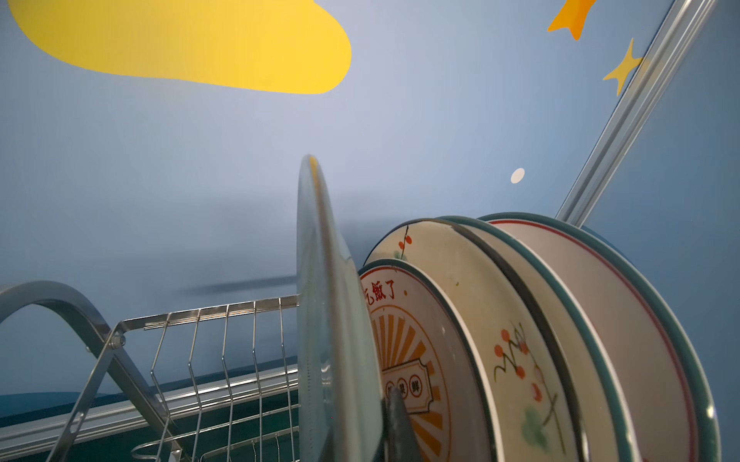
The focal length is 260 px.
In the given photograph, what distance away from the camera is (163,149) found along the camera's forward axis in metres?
0.248

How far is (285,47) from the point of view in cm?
23.4

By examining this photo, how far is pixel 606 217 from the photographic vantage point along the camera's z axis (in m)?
0.453

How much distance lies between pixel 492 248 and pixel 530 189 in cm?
40.2

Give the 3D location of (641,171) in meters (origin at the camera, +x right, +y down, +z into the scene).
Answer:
(0.434, -0.118, 0.406)

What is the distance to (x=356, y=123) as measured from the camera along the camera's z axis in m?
0.291

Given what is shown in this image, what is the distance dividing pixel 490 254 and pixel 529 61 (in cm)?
31.8

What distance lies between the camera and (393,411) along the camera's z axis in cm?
8.2

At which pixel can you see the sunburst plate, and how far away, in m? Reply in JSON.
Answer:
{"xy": [404, 352], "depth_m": 0.164}

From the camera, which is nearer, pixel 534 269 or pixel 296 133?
pixel 534 269

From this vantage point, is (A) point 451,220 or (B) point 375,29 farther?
(B) point 375,29

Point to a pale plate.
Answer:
(320,299)

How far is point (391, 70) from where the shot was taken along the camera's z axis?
0.271 meters

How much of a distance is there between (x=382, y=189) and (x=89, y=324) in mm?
303

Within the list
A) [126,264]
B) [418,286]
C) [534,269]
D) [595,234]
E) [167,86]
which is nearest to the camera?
[534,269]

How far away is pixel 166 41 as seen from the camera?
20.9cm

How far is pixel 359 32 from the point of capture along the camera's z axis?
0.800 ft

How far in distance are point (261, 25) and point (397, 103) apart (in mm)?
146

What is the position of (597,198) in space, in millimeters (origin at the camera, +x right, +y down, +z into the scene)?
(417, -88, 462)
